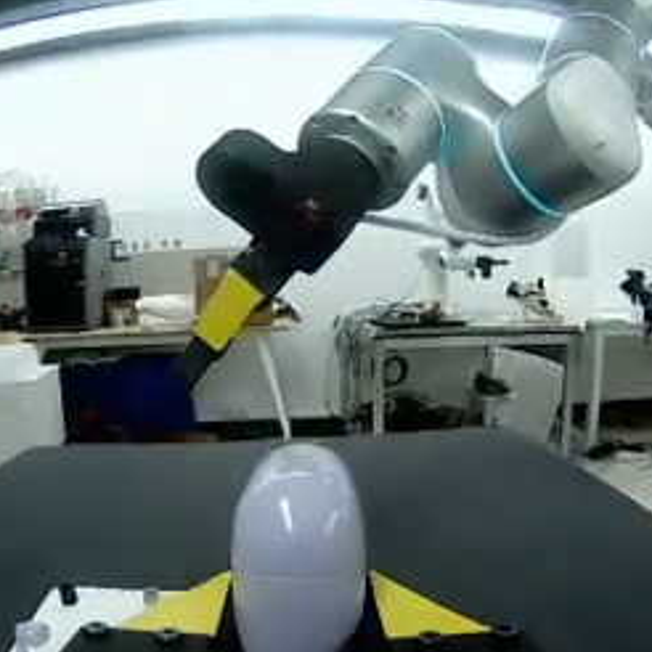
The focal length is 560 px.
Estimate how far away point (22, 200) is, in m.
2.922
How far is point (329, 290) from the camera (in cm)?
311.0
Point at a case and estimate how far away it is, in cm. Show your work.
Pixel: (298, 560)
Endpoints: (231, 579), (367, 579)
Apparent size = 367 - 231 = 136 px
Physical size ≈ 2.5 cm
Distance from the camera = focal length × physical size / apparent size = 560 × 2.5 / 136 = 10.3 cm
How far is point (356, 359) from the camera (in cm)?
267.8
